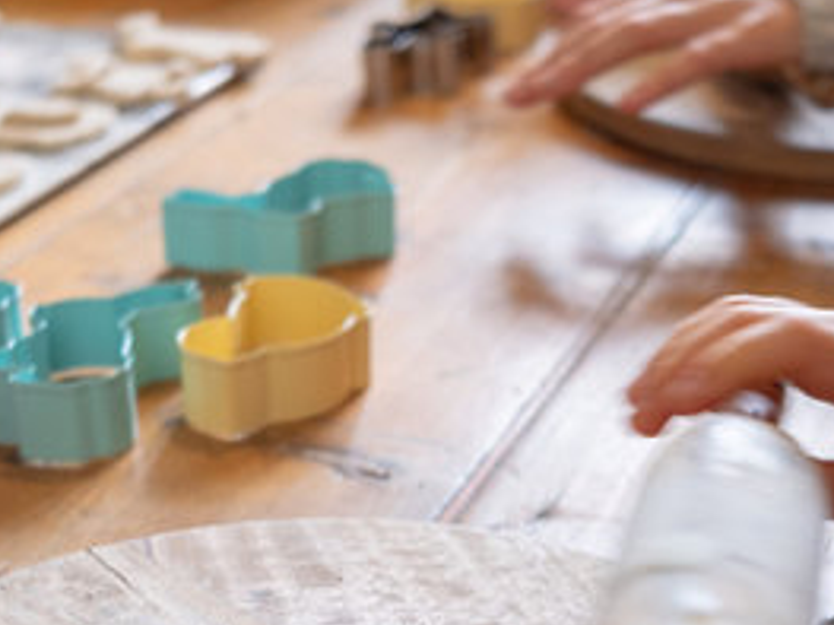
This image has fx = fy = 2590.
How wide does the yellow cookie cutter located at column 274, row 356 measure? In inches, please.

~2.4 inches

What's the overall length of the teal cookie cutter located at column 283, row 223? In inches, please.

~4.0 inches

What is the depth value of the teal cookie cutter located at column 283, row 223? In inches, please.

~44.8 inches

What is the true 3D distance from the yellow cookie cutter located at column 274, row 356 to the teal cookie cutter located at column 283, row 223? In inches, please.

~5.2 inches

